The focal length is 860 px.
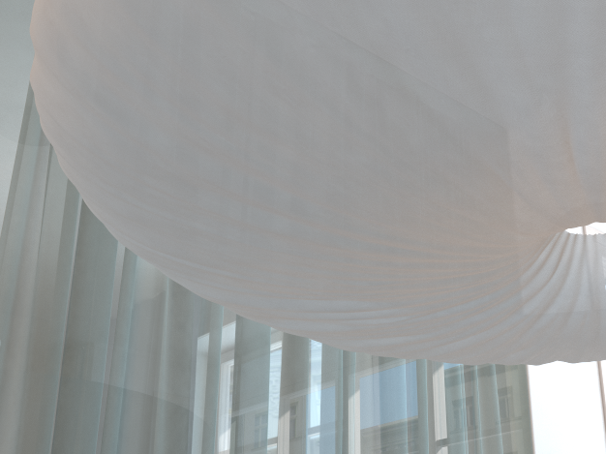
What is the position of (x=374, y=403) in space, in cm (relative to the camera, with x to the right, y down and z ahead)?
(20, 49, 236)

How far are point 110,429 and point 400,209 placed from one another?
1.14 m

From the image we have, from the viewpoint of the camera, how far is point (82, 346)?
1881 millimetres

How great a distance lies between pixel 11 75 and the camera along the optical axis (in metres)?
2.01

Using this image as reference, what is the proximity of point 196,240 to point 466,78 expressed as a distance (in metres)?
0.48

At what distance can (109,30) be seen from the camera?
33.4 inches

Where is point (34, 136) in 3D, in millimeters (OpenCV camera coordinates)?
(-593, -196, 1988)

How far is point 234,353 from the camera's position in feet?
6.96

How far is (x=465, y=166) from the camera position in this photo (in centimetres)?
86

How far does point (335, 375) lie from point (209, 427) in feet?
1.43

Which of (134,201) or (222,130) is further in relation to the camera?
(134,201)

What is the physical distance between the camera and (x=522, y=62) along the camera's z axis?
2.41 feet

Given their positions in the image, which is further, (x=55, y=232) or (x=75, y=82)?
(x=55, y=232)

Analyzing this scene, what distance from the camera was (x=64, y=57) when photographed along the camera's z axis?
923mm

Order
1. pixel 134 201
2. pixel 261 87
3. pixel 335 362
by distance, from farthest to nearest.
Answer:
pixel 335 362
pixel 134 201
pixel 261 87

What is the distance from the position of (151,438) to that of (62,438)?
203mm

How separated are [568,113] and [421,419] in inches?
71.1

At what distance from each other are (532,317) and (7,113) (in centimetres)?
127

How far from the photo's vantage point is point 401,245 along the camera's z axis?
102cm

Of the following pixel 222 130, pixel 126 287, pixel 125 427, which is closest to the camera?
pixel 222 130

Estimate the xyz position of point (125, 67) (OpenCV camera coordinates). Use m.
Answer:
(-0.17, -0.15, 0.87)

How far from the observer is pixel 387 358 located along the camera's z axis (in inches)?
96.6

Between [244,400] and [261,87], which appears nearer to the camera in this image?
[261,87]
